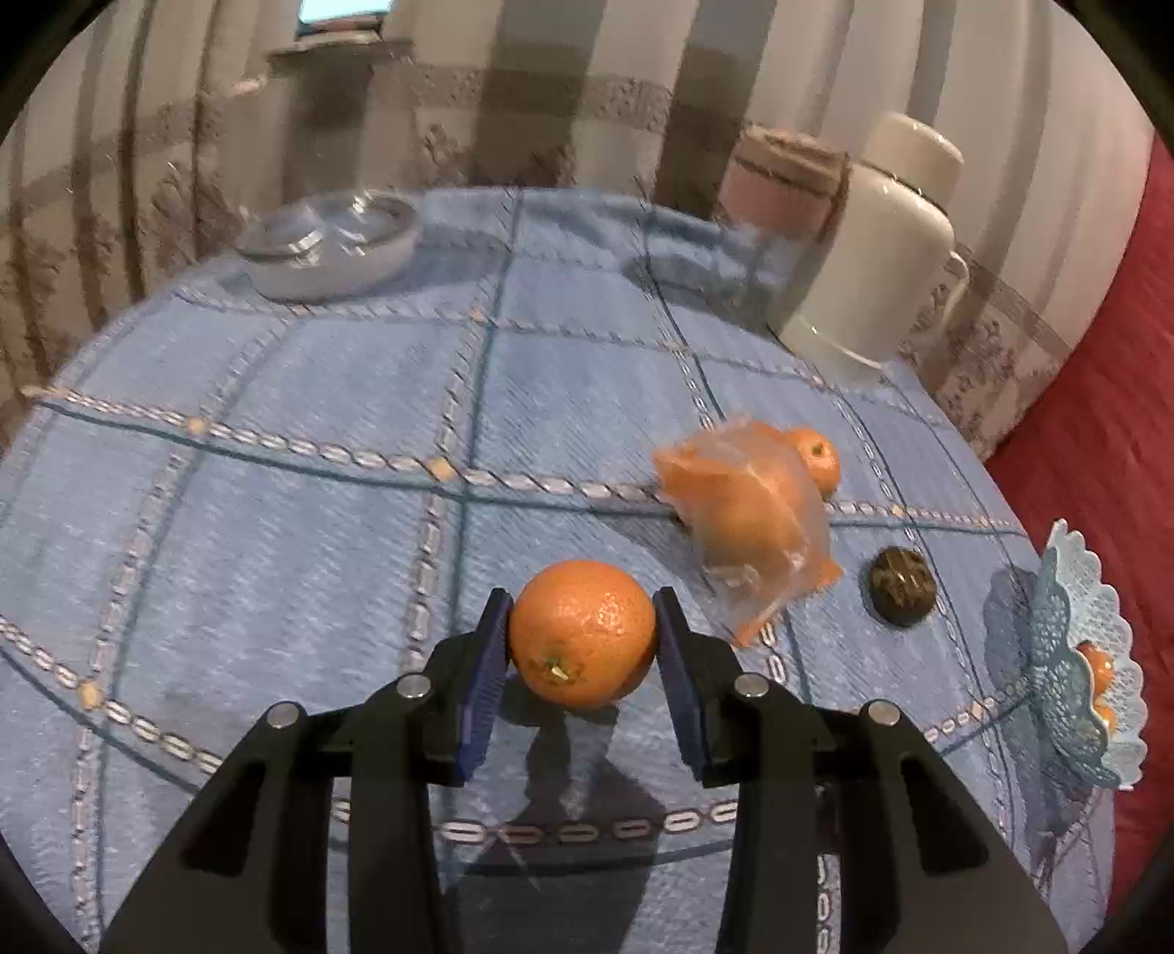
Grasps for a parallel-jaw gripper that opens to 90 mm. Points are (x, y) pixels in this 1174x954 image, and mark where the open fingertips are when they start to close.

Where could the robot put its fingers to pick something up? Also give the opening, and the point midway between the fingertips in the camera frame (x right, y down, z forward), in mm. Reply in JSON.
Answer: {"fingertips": [[635, 467], [823, 572]], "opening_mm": 90, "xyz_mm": [60, 15, 172]}

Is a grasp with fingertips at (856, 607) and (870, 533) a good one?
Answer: No

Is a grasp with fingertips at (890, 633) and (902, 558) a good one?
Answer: Yes

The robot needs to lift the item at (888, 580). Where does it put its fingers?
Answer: [[847, 541], [942, 627]]

